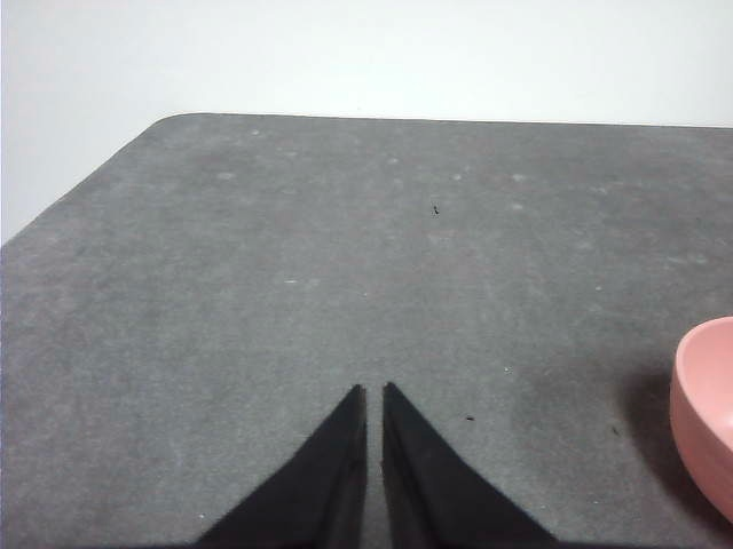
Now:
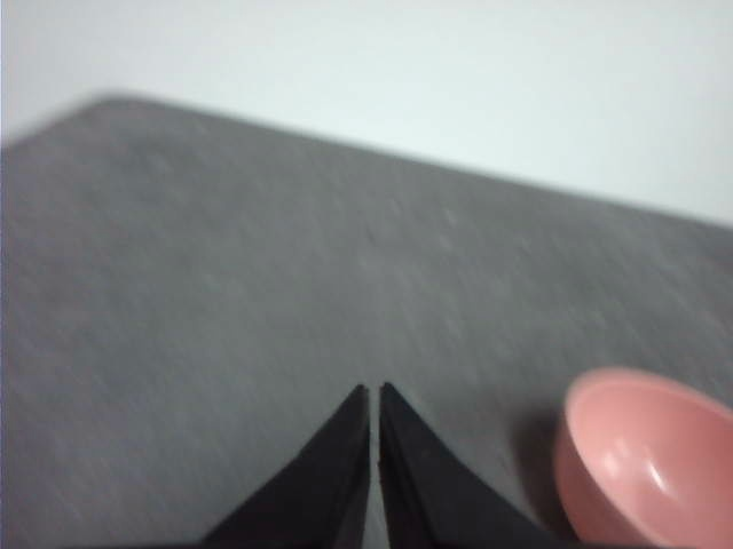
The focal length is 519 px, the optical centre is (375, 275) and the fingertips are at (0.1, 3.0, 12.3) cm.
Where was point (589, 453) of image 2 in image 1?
[707, 406]
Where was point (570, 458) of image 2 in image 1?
[684, 414]
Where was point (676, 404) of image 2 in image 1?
out of view
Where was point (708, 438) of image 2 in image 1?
out of view
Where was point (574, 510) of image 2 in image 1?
[695, 466]
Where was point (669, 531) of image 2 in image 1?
out of view
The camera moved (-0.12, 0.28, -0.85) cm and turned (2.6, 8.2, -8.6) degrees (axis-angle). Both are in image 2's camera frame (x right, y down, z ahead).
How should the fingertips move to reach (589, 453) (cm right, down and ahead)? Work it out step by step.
Same point in image 1: (707, 406)
Lens distortion: small, but the point shifts too little to triangulate reliably
Estimated depth ≈ 28.1 cm
Right of the camera = (x - centre x) × depth / focal length = (589 - 375) × 28.1 / 519 = 11.6 cm
Down from the camera = (y - centre y) × depth / focal length = (453 - 275) × 28.1 / 519 = 9.6 cm
Offset = (right, down, depth) - fingertips = (11.6, 9.6, 28.1) - (0.1, 3.0, 12.3) = (11.5, 6.6, 15.8) cm
Between the fingers? no
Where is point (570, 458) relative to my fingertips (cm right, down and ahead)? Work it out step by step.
Same point in image 1: (684, 414)
Lens distortion: small
Corrected for the turn = (684, 414) rotated by (-2.6, -8.2, 8.6) degrees = (571, 466)
Disparity in y = 466 - 458 = 8 px, too small to triangulate
Estimated depth ≈ 23.3 cm
Right of the camera = (x - centre x) × depth / focal length = (570 - 375) × 23.3 / 519 = 8.8 cm
Down from the camera = (y - centre y) × depth / focal length = (458 - 275) × 23.3 / 519 = 8.2 cm
Offset = (right, down, depth) - fingertips = (8.8, 8.2, 23.3) - (0.1, 3.0, 12.3) = (8.7, 5.2, 11.0) cm
Between the fingers? no
